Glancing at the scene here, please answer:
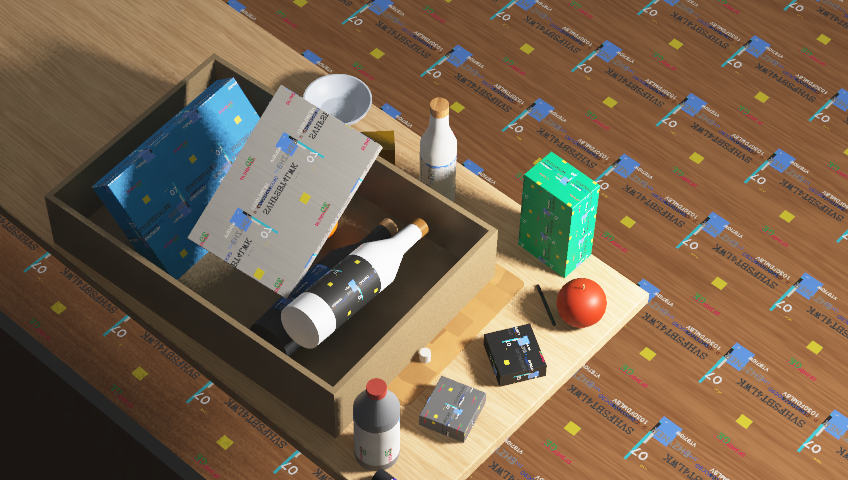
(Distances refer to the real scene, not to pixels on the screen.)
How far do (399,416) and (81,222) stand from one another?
0.614 m

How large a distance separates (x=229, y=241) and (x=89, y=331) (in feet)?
4.366

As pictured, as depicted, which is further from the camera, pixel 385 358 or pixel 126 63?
pixel 126 63

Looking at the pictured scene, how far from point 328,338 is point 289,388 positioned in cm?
14.8

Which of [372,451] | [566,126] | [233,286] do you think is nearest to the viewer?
[372,451]

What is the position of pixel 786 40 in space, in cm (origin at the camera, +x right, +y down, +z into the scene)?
(87.4, -48.1, 494.6)

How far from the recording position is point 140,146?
3.277 m

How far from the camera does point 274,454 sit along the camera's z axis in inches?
165.59

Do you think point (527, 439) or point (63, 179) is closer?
point (63, 179)

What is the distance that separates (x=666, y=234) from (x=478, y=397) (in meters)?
1.526

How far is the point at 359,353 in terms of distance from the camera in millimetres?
3217

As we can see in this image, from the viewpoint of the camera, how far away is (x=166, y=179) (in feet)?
10.665

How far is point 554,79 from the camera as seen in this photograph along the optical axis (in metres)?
4.857

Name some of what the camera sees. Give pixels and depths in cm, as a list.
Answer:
- bowl (340, 97): 354.8 cm

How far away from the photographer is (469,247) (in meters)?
3.294

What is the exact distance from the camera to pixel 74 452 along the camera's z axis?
3.016 meters

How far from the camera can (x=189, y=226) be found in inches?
128.88

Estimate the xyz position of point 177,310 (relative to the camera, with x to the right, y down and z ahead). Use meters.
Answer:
(-0.385, 0.110, 3.201)
